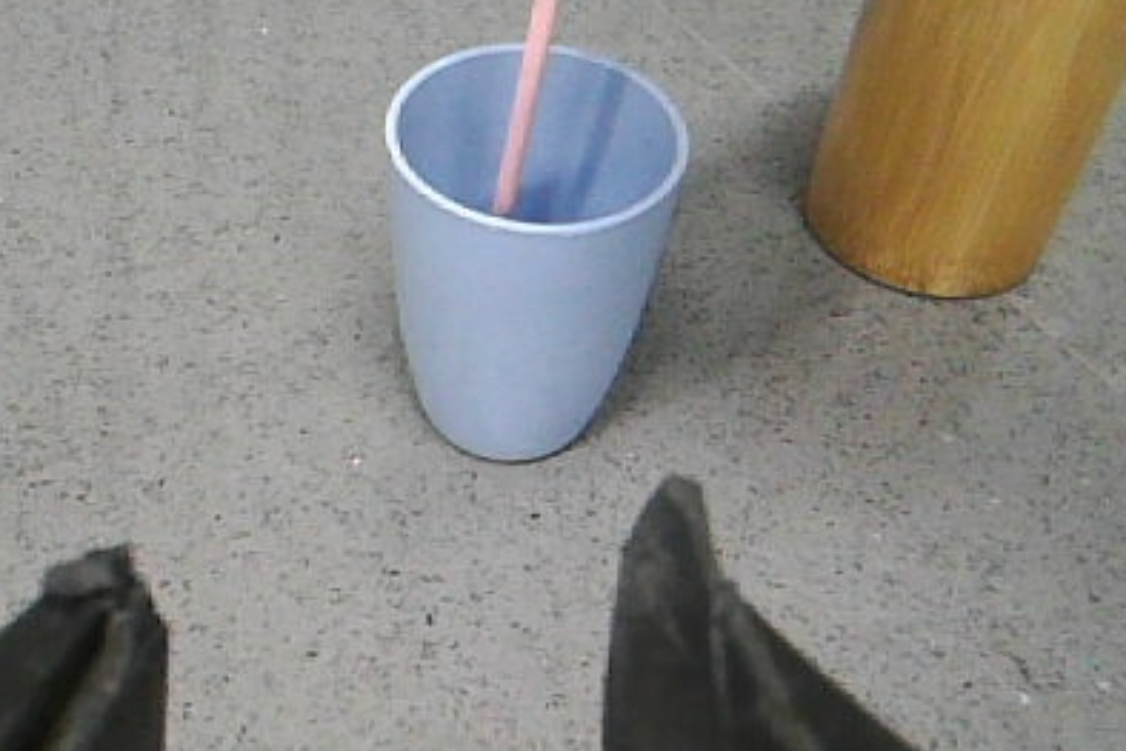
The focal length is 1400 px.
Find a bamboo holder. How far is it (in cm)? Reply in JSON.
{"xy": [918, 212], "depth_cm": 45.4}
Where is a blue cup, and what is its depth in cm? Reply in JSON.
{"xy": [518, 312], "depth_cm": 35.7}
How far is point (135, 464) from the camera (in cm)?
41.7
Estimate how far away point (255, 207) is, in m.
0.502
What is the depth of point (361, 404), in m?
0.436
